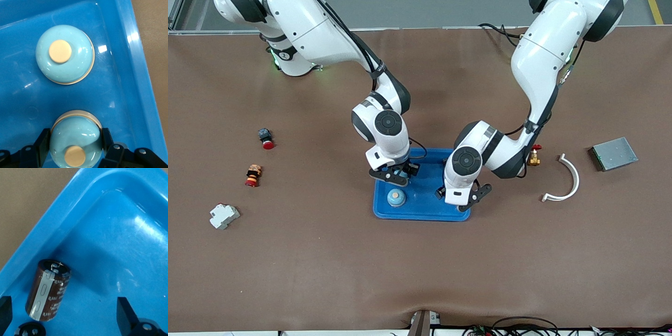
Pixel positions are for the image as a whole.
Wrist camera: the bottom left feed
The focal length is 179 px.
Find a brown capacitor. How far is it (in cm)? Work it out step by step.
Pixel: (48, 290)
Opposite edges: (38, 321), (57, 261)
Size in pixels = √((57 - 38)² + (321 - 261)²) = 63 px
Physical size ≈ 5.3 cm
Distance from the camera = focal length · physical size / size in pixels = 179 · 5.3 / 63 = 15.1 cm
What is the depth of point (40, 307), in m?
0.146
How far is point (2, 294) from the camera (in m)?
0.146
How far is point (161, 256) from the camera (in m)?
0.157
